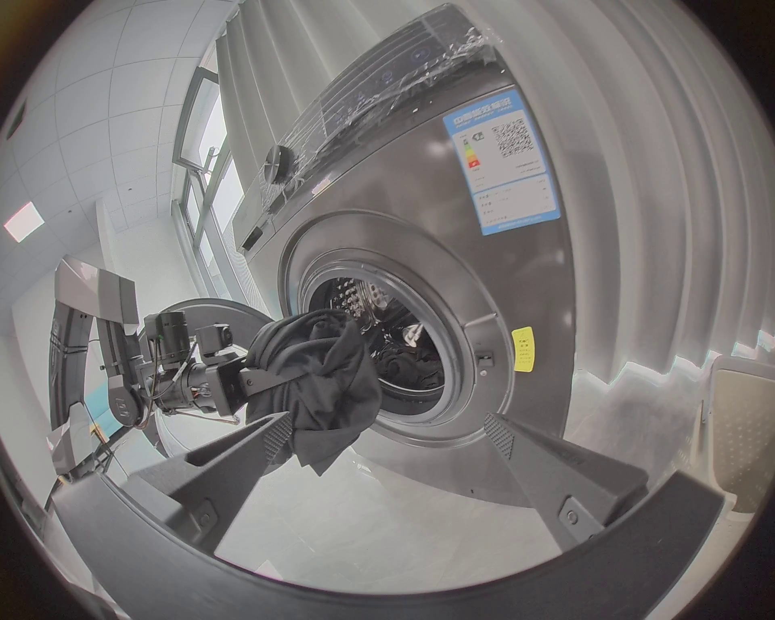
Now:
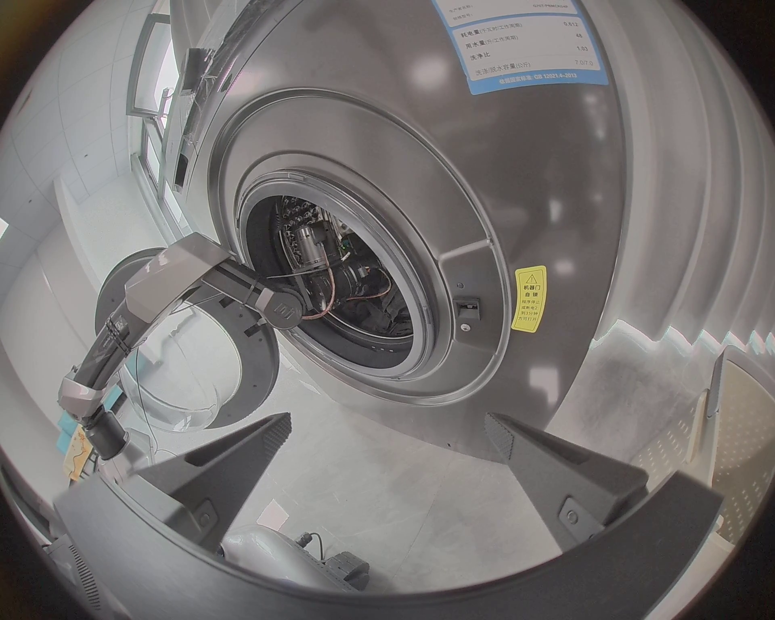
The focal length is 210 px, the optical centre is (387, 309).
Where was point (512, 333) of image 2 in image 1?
[516, 374]
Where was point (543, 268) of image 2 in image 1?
[529, 328]
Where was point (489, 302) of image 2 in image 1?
[498, 353]
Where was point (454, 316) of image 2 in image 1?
[475, 365]
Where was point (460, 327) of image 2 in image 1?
[480, 373]
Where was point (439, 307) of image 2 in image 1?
[463, 359]
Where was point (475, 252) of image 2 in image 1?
[487, 321]
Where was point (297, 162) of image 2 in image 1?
[366, 257]
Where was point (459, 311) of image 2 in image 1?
[478, 361]
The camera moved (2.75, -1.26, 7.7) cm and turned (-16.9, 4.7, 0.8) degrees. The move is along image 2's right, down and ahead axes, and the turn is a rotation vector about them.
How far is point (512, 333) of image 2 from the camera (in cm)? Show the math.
In image 1: (516, 374)
Lens distortion: too large to triangulate
Depth: about 14.5 cm
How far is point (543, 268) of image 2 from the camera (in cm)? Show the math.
In image 1: (529, 328)
Lens distortion: too large to triangulate
Depth: about 10.4 cm
